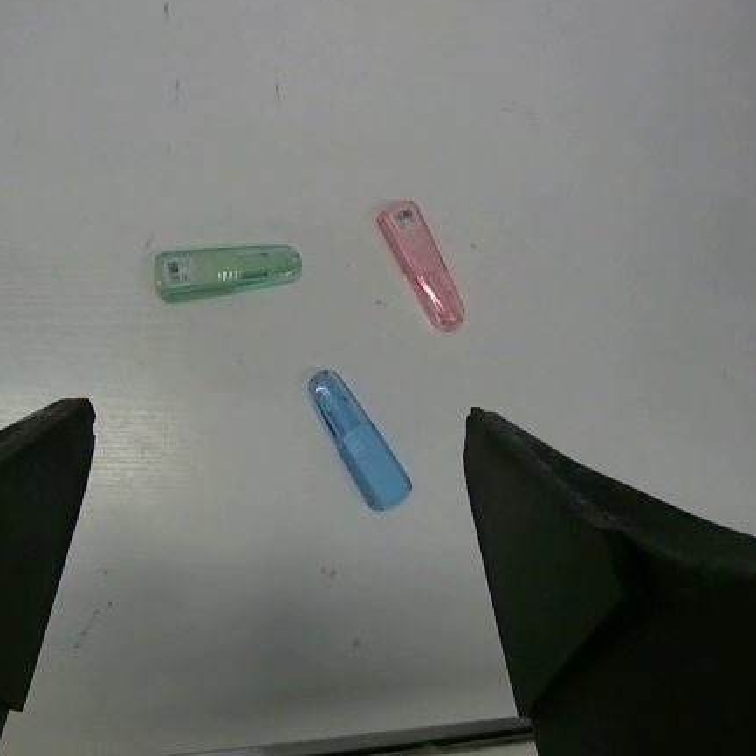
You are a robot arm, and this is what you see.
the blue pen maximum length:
0.084 m
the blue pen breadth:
0.026 m
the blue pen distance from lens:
0.381 m
